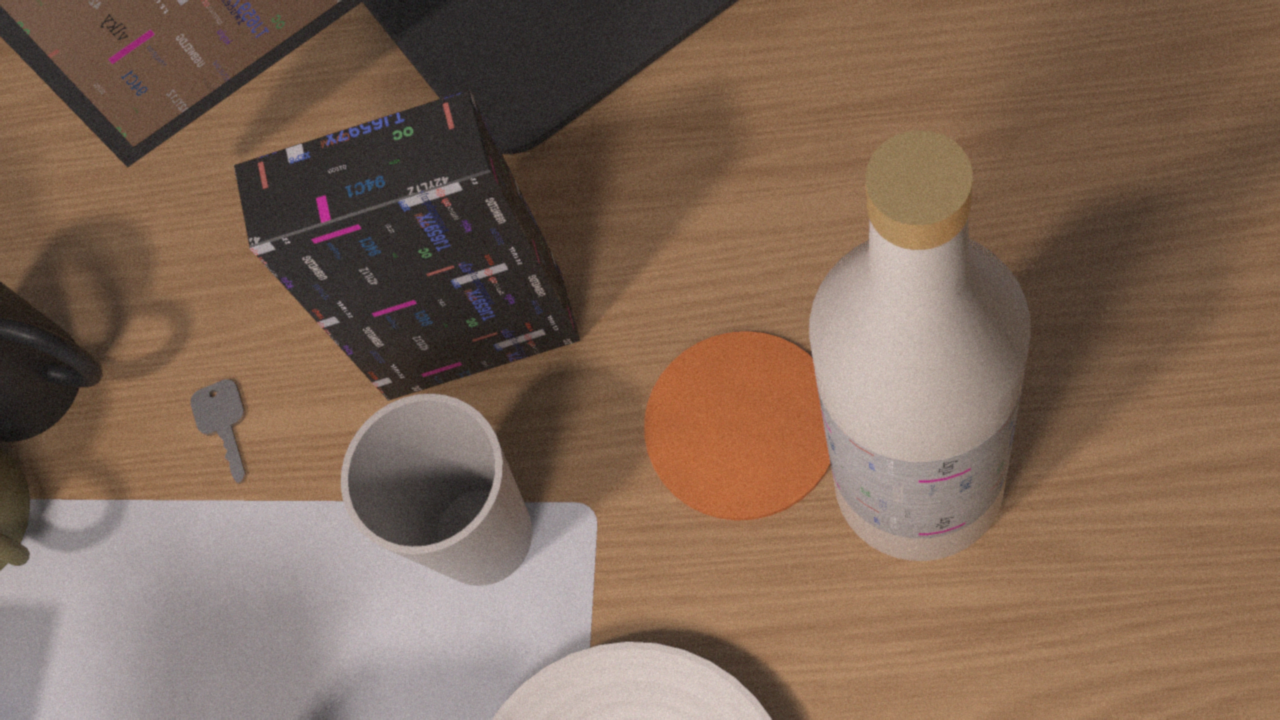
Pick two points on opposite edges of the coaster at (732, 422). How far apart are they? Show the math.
Actual size ≈ 9.1 cm
Edge pixels: (718, 335), (749, 519)
Size in pixels = √((749 − 718)² + (519 − 335)²) = 187 px
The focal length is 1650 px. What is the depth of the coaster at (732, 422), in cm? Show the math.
Distance = focal length × actual size ÷ size in pixels = 1650 × 9.1 ÷ 187 = 80.3 cm
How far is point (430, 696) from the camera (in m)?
0.743
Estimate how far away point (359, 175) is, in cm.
63.5
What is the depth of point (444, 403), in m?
0.682
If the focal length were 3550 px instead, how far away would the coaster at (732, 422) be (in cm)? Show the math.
Distance = focal length × actual size ÷ size in pixels = 3550 × 9.1 ÷ 187 = 172.8 cm
